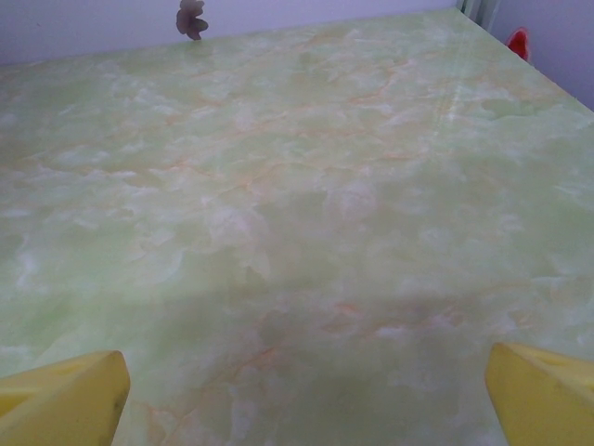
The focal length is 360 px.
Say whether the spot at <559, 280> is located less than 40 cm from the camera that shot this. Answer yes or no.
yes
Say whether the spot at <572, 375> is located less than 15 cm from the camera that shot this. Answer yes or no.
yes
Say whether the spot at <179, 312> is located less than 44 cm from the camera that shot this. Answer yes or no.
yes
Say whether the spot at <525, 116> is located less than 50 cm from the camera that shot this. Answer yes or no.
yes
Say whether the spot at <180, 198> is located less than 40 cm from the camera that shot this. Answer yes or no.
yes
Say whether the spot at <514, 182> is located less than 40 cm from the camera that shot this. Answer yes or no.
yes
